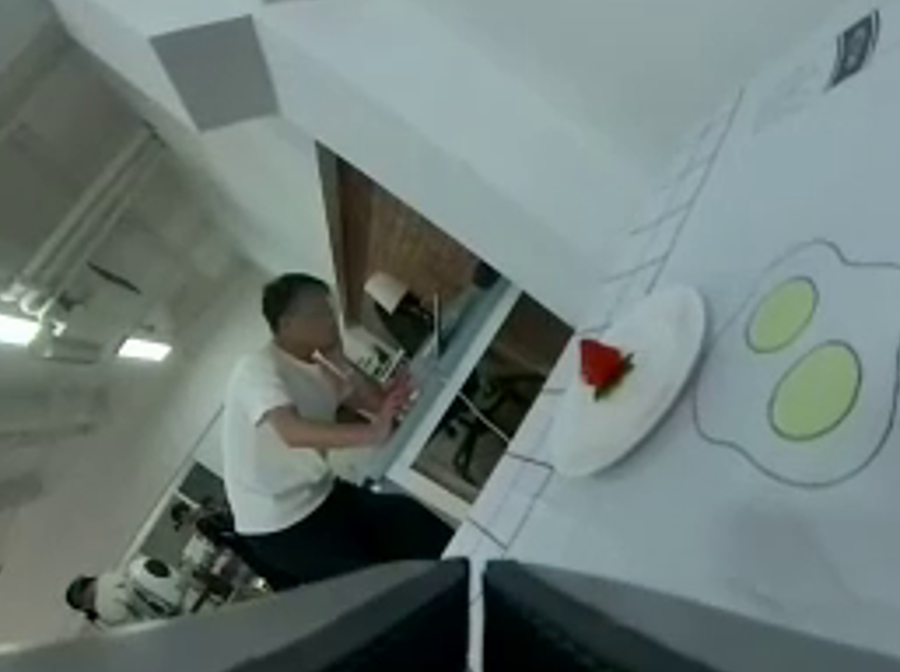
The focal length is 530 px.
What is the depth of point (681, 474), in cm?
24.7
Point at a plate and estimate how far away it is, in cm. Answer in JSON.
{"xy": [660, 330], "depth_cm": 35.9}
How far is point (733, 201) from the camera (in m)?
0.38
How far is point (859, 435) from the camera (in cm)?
16.7
